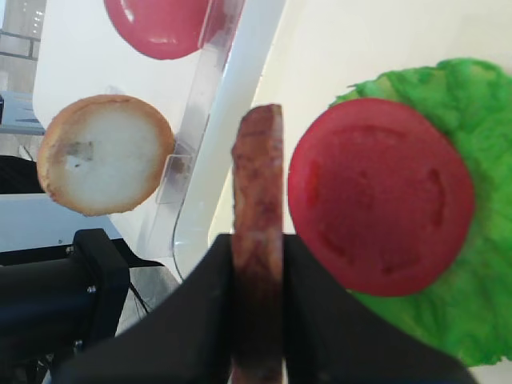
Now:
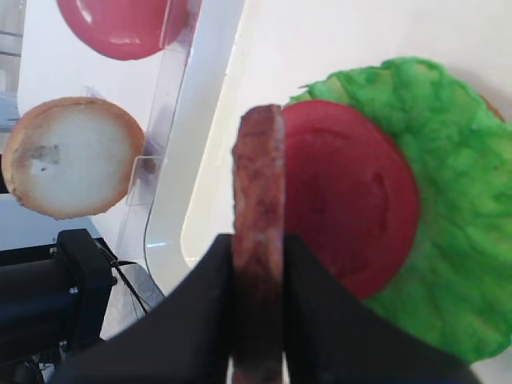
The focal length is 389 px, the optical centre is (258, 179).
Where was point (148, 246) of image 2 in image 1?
[176, 243]
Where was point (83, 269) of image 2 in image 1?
[101, 268]
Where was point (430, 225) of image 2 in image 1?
[485, 220]
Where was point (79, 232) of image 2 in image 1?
[97, 232]
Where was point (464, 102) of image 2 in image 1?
out of view
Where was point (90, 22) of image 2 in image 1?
[131, 20]
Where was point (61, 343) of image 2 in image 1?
[76, 343]
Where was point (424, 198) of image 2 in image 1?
[479, 194]
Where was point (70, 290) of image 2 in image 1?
[88, 289]
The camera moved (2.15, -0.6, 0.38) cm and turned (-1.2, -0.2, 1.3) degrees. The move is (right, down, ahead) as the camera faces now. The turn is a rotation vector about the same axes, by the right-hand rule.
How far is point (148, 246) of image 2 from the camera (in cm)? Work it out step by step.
In image 1: (176, 243)
Lens distortion: small
Without the rotation = (176, 243) rotated by (1.2, 0.2, -1.3) degrees = (179, 236)
Disparity in x = 179 - 148 = 31 px
Pixels from centre = 179 - 258 = -79 px
Depth = (focal length × move right - pixels from centre × move ahead) / disparity = (389 × 2.15 - (-79) × 0.38) / 31 = (836.35 - (-30.02)) / 31 = 866.37 / 31 = 27.9 cm
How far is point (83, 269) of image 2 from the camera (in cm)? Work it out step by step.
In image 1: (101, 268)
Lens distortion: small
Without the rotation = (101, 268) rotated by (1.2, 0.2, -1.3) degrees = (105, 263)
Disparity in x = 105 - 83 = 22 px
Pixels from centre = 105 - 258 = -153 px
Depth = (focal length × move right - pixels from centre × move ahead) / disparity = (389 × 2.15 - (-153) × 0.38) / 22 = (836.35 - (-58.14)) / 22 = 894.49 / 22 = 40.7 cm
